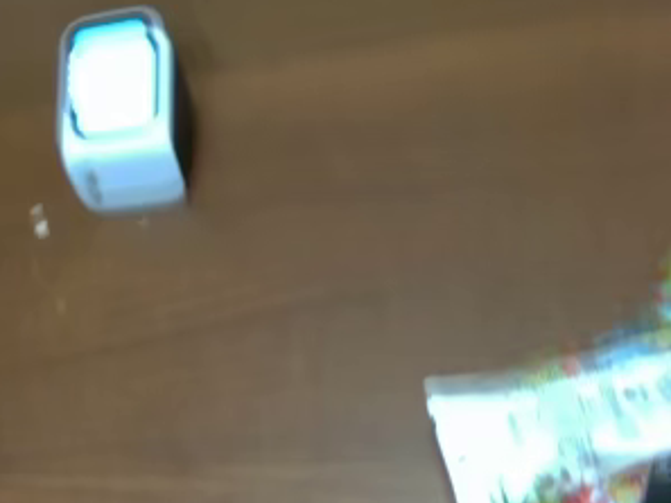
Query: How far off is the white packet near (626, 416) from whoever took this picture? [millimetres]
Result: 374 mm.
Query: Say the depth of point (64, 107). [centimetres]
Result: 55.7 cm.
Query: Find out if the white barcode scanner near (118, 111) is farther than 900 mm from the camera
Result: Nope.
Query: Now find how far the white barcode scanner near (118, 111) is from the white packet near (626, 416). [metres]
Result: 0.400 m.
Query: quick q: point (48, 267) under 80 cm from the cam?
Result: Yep.
